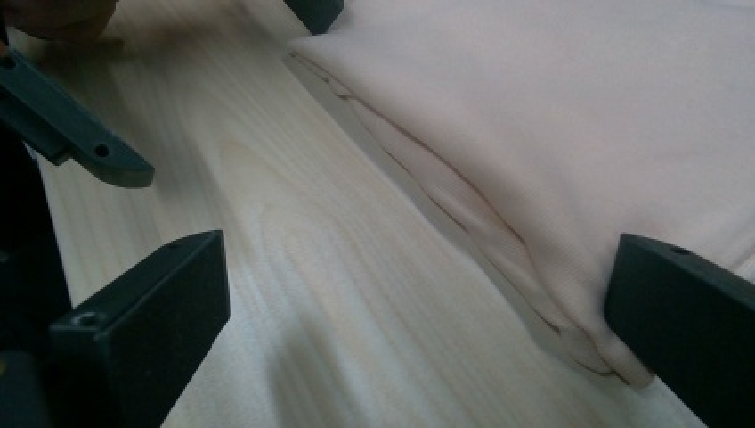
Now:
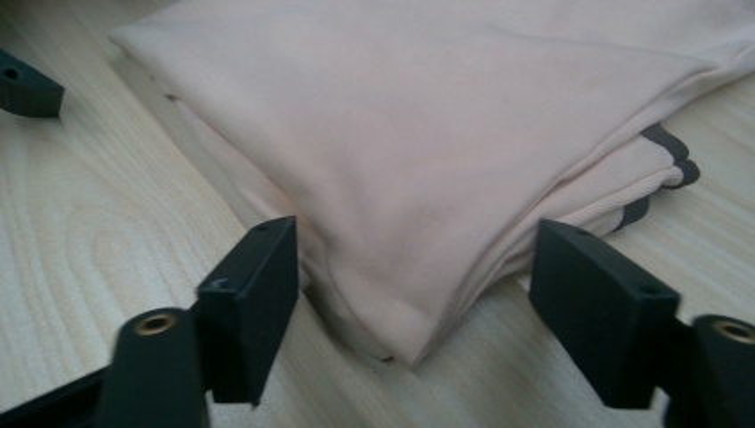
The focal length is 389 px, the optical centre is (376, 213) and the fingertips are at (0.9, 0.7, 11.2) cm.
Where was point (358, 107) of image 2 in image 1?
[551, 107]
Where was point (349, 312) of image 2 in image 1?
[571, 322]
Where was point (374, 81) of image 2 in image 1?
[563, 76]
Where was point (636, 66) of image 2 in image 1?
out of view
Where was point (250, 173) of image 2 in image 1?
[441, 173]
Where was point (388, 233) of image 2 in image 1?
[607, 244]
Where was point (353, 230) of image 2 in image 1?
[577, 242]
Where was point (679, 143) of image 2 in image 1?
out of view
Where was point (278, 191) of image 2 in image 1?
[474, 193]
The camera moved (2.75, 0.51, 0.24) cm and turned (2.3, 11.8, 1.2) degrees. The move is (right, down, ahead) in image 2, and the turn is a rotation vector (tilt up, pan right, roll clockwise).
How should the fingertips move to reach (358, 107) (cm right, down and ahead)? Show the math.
Match in image 1: (551, 107)
Lens distortion: small
With the camera's turn undone = (551, 107) rotated by (-2.3, -11.8, -1.2) degrees = (459, 127)
Parallax in x = 459 − 358 = 101 px
Pixels from centre = 459 − 376 = 83 px
Depth = (focal length × move right − pixels from centre × move ahead) ÷ parallax = (389 × 2.75 − 83 × 0.24) ÷ 101 = (1069.75 − 19.92) ÷ 101 = 1049.83 ÷ 101 = 10.4 cm
Right of the camera = (x − centre x) × depth ÷ focal length = (358 − 376) × 10.4 ÷ 389 = -0.5 cm
Down from the camera = (y − centre y) × depth ÷ focal length = (107 − 213) × 10.4 ÷ 389 = -2.8 cm
From the fingertips = (right, down, depth) − fingertips = (-0.5, -2.8, 10.4) − (0.9, 0.7, 11.2) = (-1.4, -3.5, -0.8) cm
Between the fingers? no
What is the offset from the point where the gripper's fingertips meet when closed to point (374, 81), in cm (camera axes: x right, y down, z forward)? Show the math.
Match in image 1: (563, 76)
Lens distortion: small
With the camera's turn undone = (563, 76) rotated by (-2.3, -11.8, -1.2) degrees = (468, 100)
Parallax in x = 468 − 374 = 94 px
Pixels from centre = 468 − 376 = 92 px
Depth = (focal length × move right − pixels from centre × move ahead) ÷ parallax = (389 × 2.75 − 92 × 0.24) ÷ 94 = (1069.75 − 22.08) ÷ 94 = 1047.67 ÷ 94 = 11.1 cm
Right of the camera = (x − centre x) × depth ÷ focal length = (374 − 376) × 11.1 ÷ 389 = -0.1 cm
Down from the camera = (y − centre y) × depth ÷ focal length = (81 − 213) × 11.1 ÷ 389 = -3.8 cm
From the fingertips = (right, down, depth) − fingertips = (-0.1, -3.8, 11.1) − (0.9, 0.7, 11.2) = (-1.0, -4.5, -0.1) cm
Between the fingers? no
